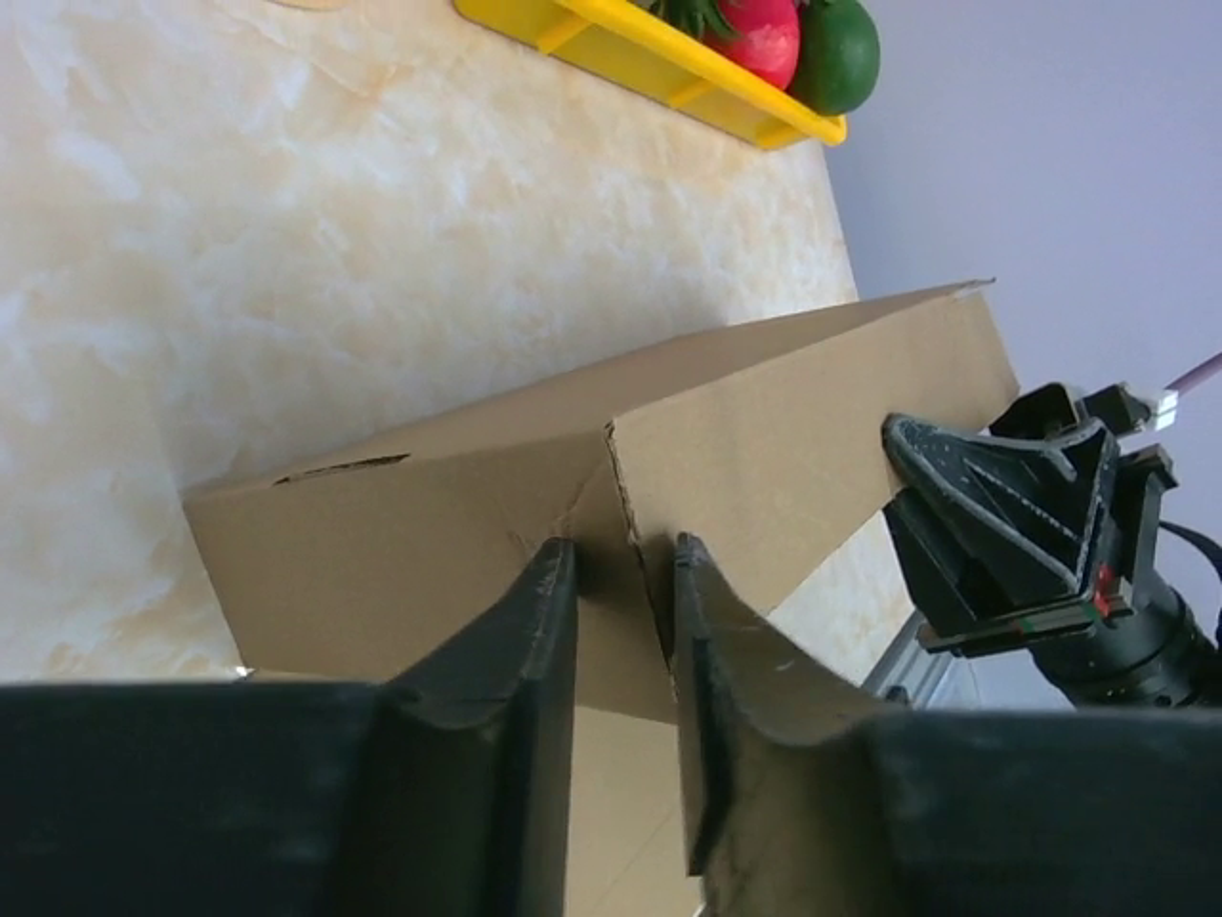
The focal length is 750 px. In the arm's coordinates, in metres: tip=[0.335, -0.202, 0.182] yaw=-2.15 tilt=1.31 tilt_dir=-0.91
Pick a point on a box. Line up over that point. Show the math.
Box: at (350, 558)
Where the gripper would land: (625, 555)
Error right in the image ~ -0.013 m
Error up in the image ~ 0.007 m
Image right, in the arm's axes = (cos(yaw), sin(yaw)) = (cos(-2.15), sin(-2.15)) = (-0.547, -0.837)
Image up, in the arm's axes = (-sin(yaw), cos(yaw)) = (0.837, -0.547)
Move = error right * image right + error up * image up = -0.013 * (-0.547, -0.837) + 0.007 * (0.837, -0.547) = (0.013, 0.007) m
Goal = tip + move = (0.335, -0.202) + (0.013, 0.007) = (0.348, -0.195) m
Length of the move = sqrt(0.013**2 + 0.007**2) = 0.015 m
Already lined up (within 0.02 m)? 0.015 < 0.02, so yes
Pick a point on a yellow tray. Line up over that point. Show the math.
Yellow tray: at (613, 39)
Where the gripper would land: (625, 555)
Error right in the image ~ 0.127 m
Error up in the image ~ 0.309 m
Image right, in the arm's axes = (cos(yaw), sin(yaw)) = (cos(-2.15), sin(-2.15)) = (-0.547, -0.837)
Image up, in the arm's axes = (-sin(yaw), cos(yaw)) = (0.837, -0.547)
Move = error right * image right + error up * image up = 0.127 * (-0.547, -0.837) + 0.309 * (0.837, -0.547) = (0.189, -0.275) m
Goal = tip + move = (0.335, -0.202) + (0.189, -0.275) = (0.524, -0.477) m
Length of the move = sqrt(0.189**2 + (-0.275)**2) = 0.334 m
Already lined up (within 0.02 m)? 0.334 >= 0.02, so no
